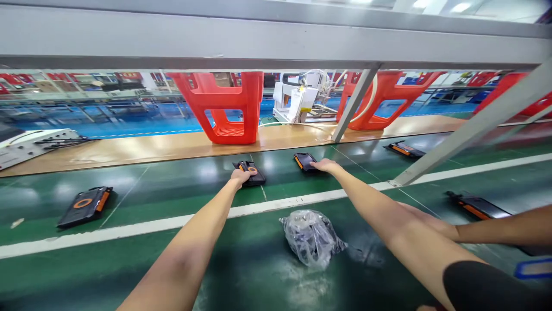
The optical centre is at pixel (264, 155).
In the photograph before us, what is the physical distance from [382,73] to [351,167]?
0.715 metres

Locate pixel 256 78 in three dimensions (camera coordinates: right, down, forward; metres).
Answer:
(-0.033, -0.436, 0.576)

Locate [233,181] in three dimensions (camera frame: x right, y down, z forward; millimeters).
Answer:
(-98, 106, 431)

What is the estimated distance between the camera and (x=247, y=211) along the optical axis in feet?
1.490

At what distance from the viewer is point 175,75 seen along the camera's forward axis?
0.559m

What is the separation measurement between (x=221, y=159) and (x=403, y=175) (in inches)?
36.01

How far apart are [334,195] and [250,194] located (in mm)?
320

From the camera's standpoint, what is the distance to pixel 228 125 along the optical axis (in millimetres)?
1125

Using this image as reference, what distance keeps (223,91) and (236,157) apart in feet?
2.015

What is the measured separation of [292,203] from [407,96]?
3.717 ft

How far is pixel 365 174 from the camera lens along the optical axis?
2.178ft

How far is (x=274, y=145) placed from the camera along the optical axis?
1.132m

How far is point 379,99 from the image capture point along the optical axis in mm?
876

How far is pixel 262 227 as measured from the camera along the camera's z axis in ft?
1.340

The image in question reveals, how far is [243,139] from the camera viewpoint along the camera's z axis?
810 mm

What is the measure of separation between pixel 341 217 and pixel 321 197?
9.4 centimetres

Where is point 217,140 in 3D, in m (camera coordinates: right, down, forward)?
(-0.285, -0.126, 0.826)

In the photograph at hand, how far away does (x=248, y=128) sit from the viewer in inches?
29.75
